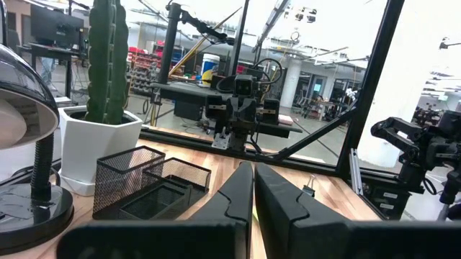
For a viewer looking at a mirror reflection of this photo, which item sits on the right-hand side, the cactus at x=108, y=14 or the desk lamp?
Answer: the desk lamp
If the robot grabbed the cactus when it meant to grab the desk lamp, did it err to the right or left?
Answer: right
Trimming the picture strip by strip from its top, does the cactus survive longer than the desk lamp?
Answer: no
